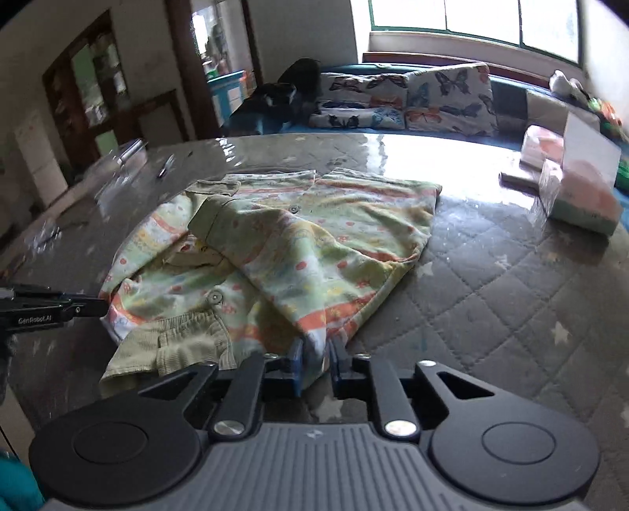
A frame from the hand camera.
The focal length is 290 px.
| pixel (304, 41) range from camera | 166.1 centimetres |
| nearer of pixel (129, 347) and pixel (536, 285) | pixel (129, 347) |
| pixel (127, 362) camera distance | 17.2 centimetres |
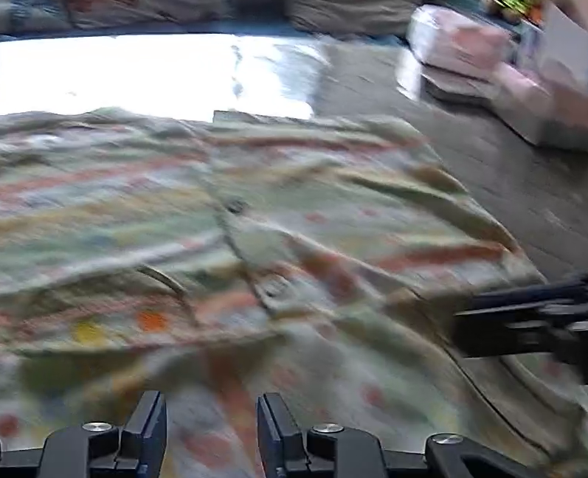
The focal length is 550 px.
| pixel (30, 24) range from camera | 144.1 centimetres |
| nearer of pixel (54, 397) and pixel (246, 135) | pixel (54, 397) |
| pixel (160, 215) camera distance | 29.9 centimetres |
